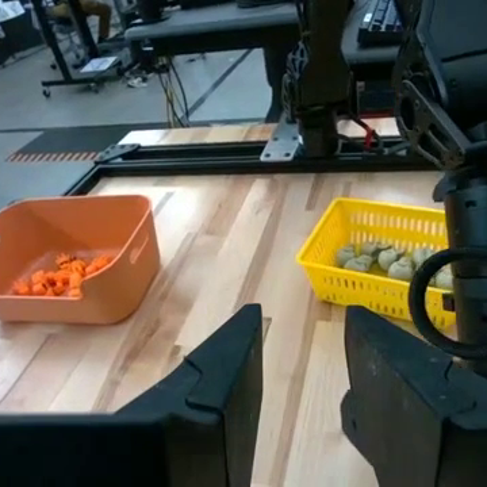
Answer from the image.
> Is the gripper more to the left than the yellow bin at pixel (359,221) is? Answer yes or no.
yes
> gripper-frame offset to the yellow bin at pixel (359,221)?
right by 8.9 centimeters / down by 7.8 centimeters / forward by 35.5 centimeters
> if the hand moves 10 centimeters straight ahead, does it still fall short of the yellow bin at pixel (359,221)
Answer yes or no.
yes
